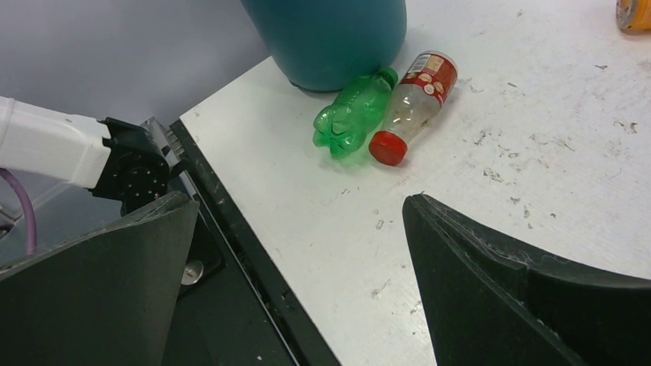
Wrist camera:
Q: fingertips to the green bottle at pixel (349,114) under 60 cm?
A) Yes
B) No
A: A)
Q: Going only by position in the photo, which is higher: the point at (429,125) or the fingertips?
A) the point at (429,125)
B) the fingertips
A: A)
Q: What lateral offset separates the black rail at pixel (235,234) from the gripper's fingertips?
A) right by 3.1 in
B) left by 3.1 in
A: B)
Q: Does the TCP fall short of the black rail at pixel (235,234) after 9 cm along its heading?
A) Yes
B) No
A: A)
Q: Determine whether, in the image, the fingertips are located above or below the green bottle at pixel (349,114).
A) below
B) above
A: A)
